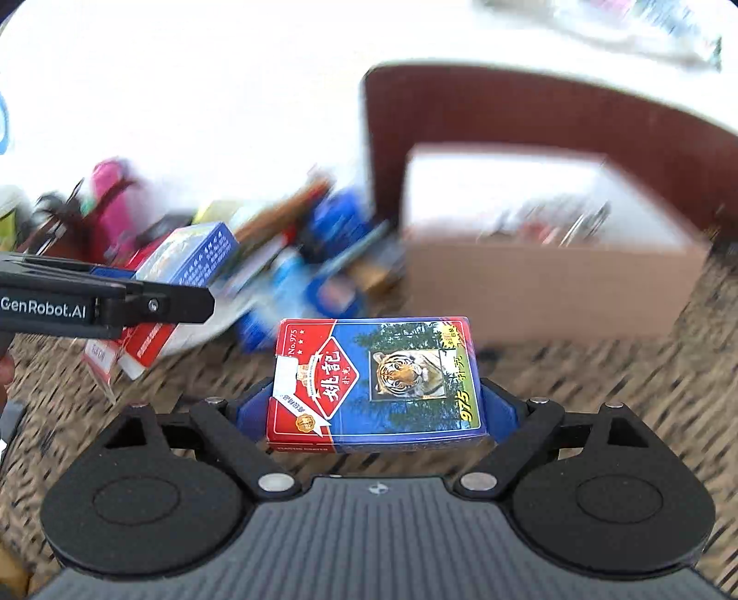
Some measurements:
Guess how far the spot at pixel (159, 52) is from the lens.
15.2 inches

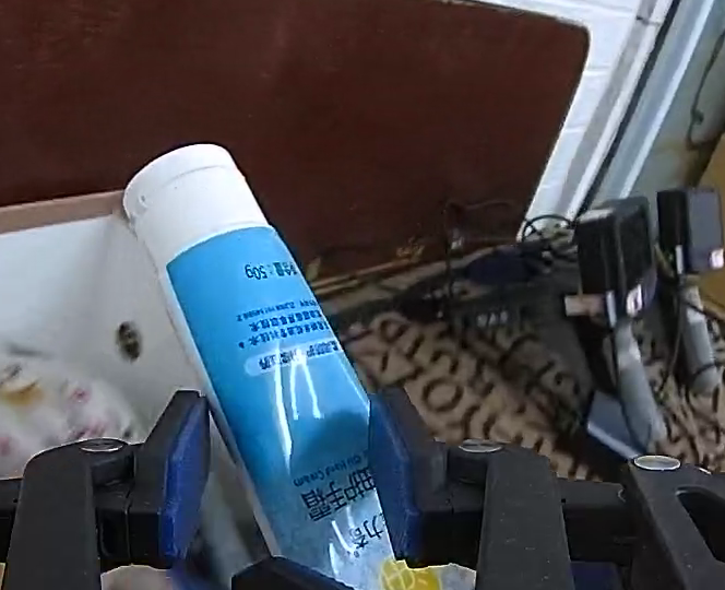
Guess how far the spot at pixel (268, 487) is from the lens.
5.6 inches

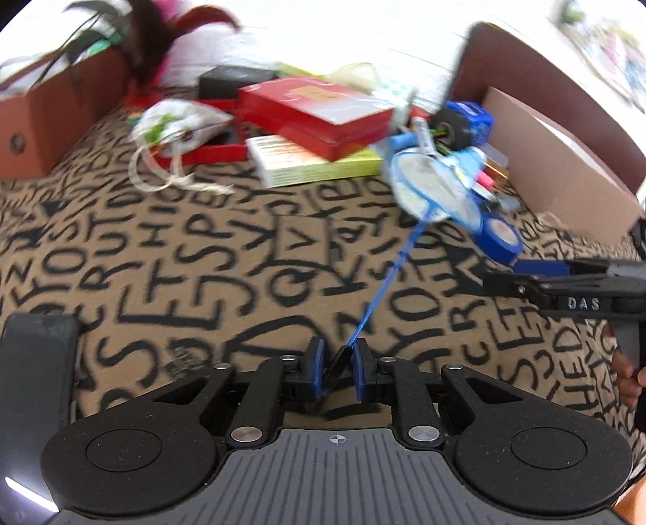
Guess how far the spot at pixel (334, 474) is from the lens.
1.9 inches

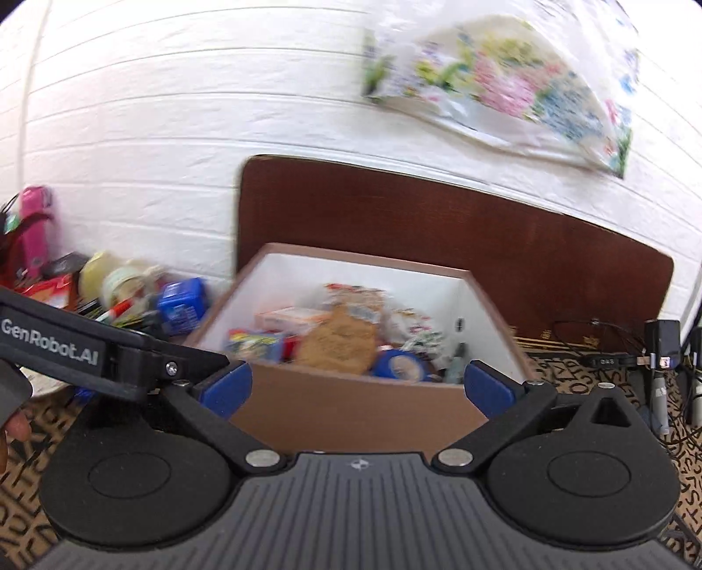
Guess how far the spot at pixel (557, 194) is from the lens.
18.2 inches

